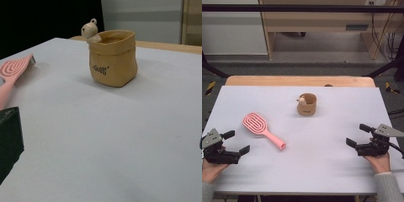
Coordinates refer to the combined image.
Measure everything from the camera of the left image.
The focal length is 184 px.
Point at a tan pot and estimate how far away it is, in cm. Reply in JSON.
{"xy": [112, 56], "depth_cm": 27.9}
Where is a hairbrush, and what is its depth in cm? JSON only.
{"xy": [12, 77], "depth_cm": 37.2}
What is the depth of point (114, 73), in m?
0.293
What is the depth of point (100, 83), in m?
0.331
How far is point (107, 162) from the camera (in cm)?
18.7
